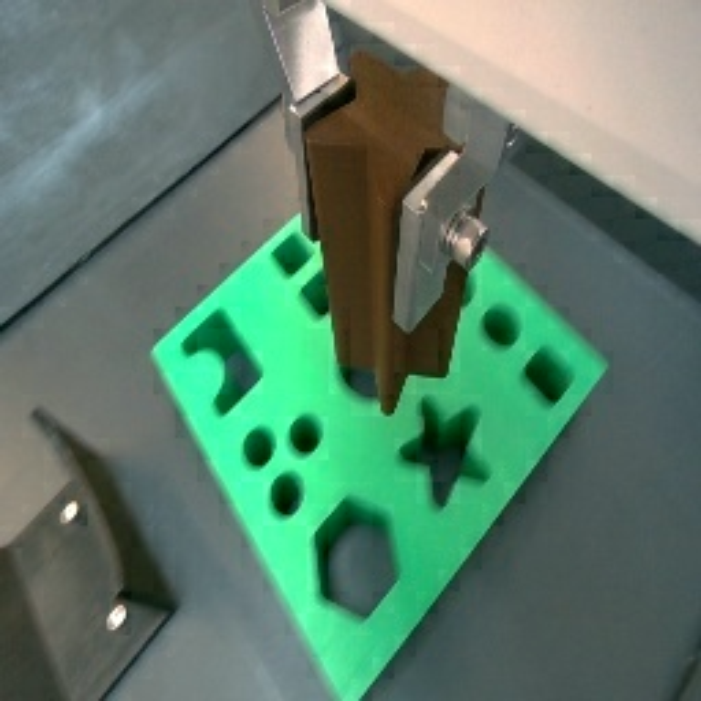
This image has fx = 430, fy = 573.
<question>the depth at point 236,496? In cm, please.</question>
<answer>27.6</answer>
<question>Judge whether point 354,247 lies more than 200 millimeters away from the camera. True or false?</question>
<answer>False</answer>
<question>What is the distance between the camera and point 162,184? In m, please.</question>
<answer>0.453</answer>
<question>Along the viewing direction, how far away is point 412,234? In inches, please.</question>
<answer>4.4</answer>
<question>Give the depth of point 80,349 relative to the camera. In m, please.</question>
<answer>0.391</answer>
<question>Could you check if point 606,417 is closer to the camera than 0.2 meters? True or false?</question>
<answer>False</answer>
